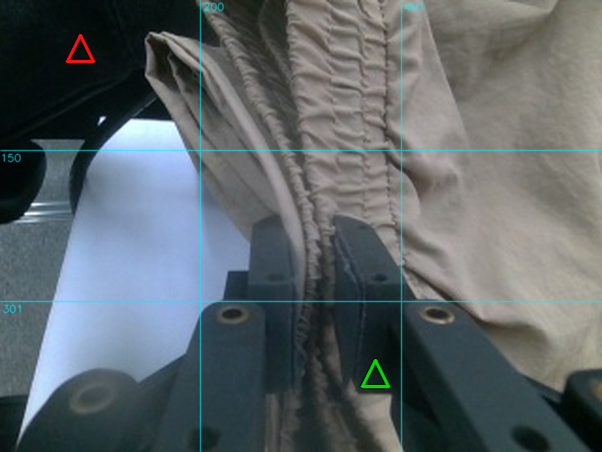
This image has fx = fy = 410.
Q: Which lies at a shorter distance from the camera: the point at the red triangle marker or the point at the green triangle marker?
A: The point at the green triangle marker is in front.
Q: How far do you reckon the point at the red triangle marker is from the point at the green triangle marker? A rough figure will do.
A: Around 239 mm.
